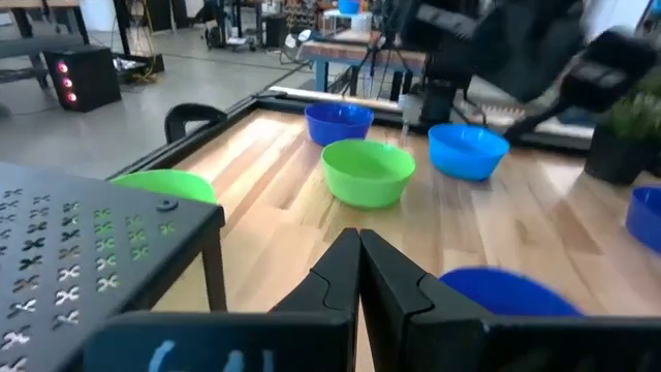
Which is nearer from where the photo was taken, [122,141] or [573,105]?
[573,105]

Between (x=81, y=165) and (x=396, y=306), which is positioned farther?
(x=81, y=165)

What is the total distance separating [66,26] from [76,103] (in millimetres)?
1061

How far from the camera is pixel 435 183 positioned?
19.29 inches

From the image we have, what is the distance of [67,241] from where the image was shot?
0.133m

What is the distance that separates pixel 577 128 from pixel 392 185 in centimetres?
55.5

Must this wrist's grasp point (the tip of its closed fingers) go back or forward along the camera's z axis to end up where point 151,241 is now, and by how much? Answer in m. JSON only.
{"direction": "forward", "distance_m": 0.028}

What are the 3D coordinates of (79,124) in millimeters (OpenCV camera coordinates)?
(-2167, -553, 2825)

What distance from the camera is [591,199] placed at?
1.584ft

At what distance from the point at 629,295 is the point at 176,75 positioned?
4.840 m

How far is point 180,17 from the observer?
5.321 metres

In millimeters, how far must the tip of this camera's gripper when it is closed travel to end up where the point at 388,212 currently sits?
313

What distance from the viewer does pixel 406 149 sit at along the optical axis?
59.4 cm

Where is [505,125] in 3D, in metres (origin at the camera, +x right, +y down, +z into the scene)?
(0.343, -0.127, 0.661)

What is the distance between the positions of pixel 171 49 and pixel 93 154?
352.1 cm

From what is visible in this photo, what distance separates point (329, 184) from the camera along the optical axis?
42.7 cm

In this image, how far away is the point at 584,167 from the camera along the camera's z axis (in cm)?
56.8

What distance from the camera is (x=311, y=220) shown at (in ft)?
1.290

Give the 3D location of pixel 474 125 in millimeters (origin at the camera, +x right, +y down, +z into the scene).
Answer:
(284, -128, 669)

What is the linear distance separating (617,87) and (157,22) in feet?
19.541

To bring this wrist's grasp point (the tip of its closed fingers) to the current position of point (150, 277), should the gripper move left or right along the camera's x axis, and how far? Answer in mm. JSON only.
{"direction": "left", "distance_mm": 77}

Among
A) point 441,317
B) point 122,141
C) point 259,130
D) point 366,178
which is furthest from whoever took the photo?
point 122,141

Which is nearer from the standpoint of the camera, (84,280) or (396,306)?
(396,306)

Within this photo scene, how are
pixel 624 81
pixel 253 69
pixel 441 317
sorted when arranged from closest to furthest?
1. pixel 441 317
2. pixel 624 81
3. pixel 253 69

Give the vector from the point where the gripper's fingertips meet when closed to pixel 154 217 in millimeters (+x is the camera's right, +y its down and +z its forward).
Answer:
(-91, -6, 42)

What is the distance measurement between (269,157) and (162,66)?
4.765 metres

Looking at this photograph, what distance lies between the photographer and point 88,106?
3.112 metres
